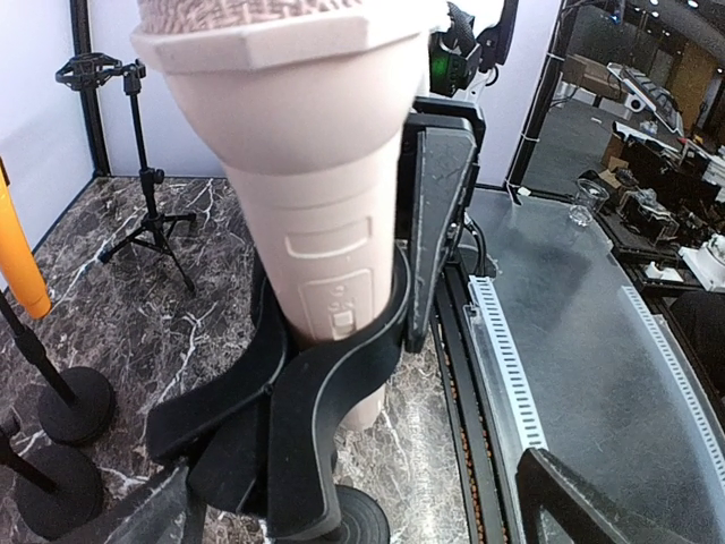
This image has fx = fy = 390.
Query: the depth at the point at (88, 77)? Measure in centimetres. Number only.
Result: 37.4
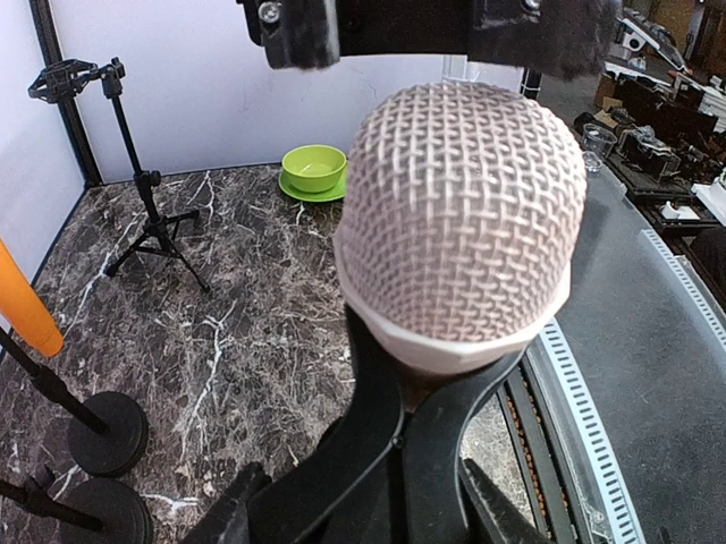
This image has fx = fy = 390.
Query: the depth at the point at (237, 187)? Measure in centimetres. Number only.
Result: 70.2
